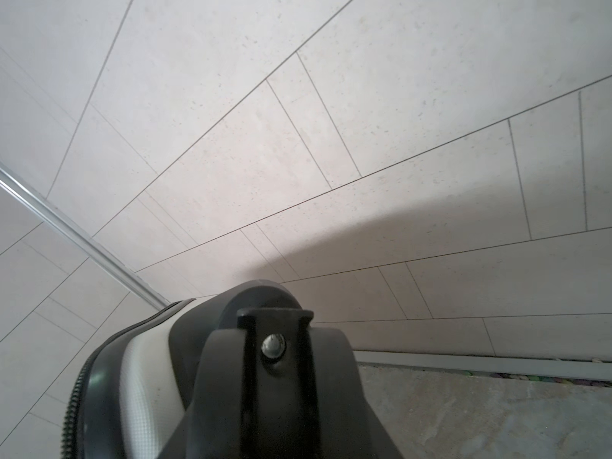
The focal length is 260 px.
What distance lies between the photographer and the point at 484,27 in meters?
0.198

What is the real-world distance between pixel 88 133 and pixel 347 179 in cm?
41.2

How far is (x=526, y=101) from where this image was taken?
217 millimetres

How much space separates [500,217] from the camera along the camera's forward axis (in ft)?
0.917

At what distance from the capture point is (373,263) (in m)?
0.379

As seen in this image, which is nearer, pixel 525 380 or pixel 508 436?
pixel 508 436

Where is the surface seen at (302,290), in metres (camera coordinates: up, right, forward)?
(-0.108, -0.009, 0.479)

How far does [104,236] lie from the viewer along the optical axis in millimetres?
603

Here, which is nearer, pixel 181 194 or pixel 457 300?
pixel 457 300

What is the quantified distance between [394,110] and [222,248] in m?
0.356

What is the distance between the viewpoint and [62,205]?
1.872 ft

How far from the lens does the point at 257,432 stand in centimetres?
6.0

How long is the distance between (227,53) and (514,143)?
269 millimetres

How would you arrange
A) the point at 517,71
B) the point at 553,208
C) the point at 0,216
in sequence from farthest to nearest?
the point at 0,216, the point at 553,208, the point at 517,71

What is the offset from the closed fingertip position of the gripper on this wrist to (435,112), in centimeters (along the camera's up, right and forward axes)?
(14.8, 11.8, 14.6)

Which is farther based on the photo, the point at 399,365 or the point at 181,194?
the point at 399,365

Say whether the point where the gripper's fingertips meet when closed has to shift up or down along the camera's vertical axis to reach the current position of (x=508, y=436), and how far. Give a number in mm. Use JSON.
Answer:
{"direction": "down", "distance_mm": 187}

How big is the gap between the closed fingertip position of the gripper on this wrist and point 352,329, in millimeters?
446

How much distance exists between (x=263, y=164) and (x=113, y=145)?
0.853ft

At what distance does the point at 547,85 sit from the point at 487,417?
1.218ft

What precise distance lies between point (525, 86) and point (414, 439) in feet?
1.378

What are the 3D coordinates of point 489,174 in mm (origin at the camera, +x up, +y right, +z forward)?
(46, 168, 258)

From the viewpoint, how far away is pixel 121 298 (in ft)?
2.180

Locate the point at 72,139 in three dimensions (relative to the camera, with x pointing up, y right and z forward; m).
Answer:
(0.141, -0.395, 0.405)

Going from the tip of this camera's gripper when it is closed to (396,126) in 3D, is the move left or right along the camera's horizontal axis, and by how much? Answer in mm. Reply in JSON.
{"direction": "right", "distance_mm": 92}

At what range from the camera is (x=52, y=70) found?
1.063ft

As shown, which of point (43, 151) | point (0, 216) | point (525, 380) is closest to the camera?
point (525, 380)
